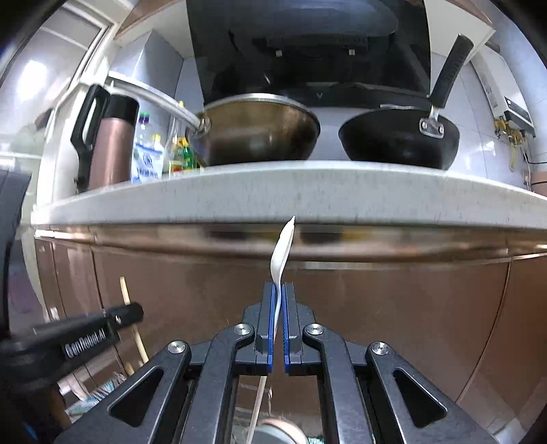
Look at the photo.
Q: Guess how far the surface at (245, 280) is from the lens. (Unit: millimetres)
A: The depth is 179 mm.
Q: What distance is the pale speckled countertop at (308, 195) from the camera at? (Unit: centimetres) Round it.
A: I'd estimate 16 cm.
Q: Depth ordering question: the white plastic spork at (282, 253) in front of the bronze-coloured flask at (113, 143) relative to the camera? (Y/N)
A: Y
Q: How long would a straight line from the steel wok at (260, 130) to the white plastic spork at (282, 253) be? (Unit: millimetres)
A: Roughly 320 mm in a straight line.
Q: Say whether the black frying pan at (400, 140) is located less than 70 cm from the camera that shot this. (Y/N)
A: Y
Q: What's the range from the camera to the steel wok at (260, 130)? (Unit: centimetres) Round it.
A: Looks like 37 cm.
